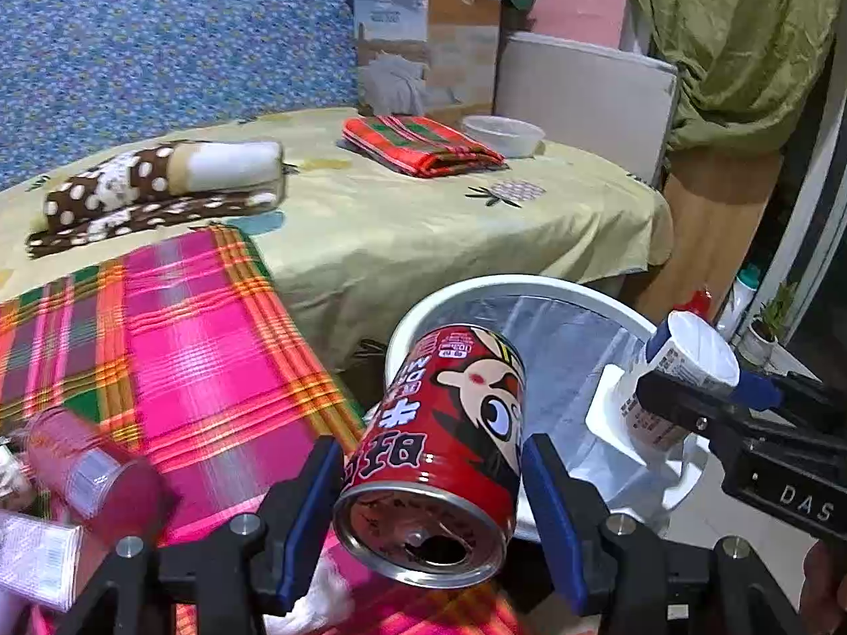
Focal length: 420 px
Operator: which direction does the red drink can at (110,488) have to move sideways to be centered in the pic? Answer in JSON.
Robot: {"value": "right"}
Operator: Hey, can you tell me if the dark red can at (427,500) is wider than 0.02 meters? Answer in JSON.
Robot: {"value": true}
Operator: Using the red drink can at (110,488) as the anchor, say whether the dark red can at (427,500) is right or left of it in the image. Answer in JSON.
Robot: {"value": "right"}
